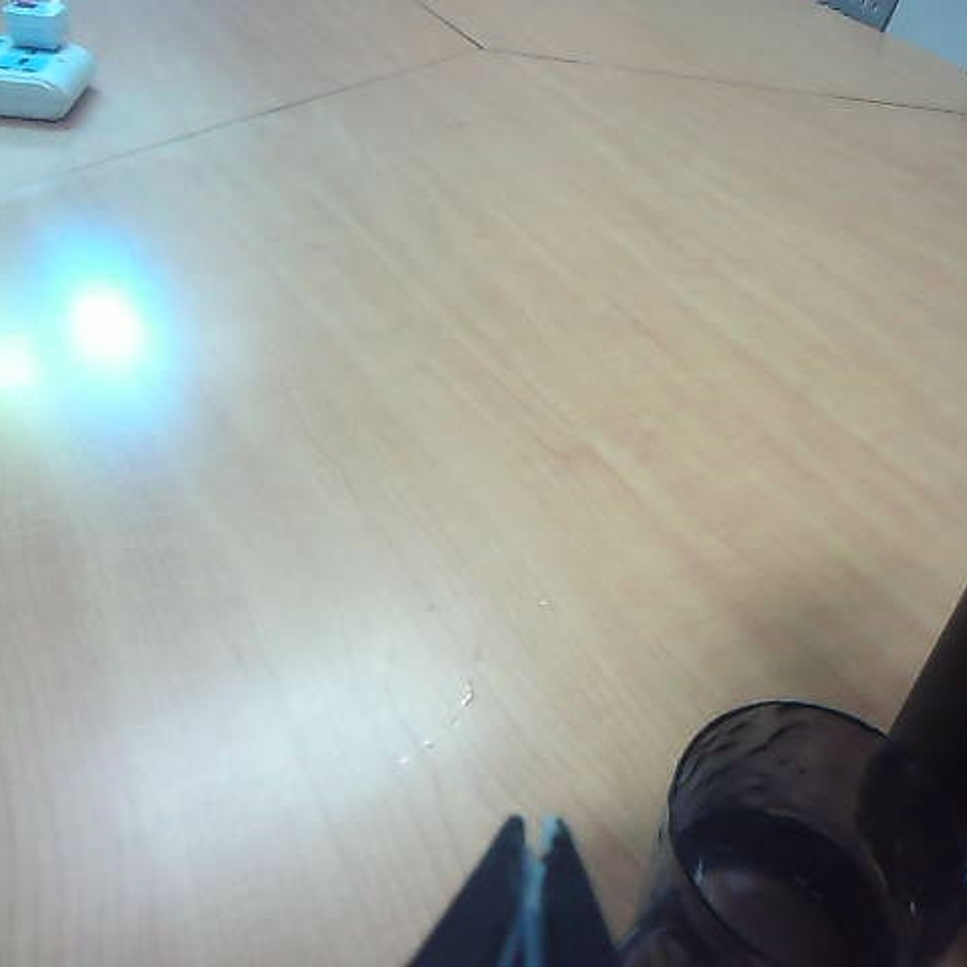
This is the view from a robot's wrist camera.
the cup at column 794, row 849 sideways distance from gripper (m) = right 0.063
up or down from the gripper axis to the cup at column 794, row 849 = down
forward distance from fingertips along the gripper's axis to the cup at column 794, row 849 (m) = 0.134
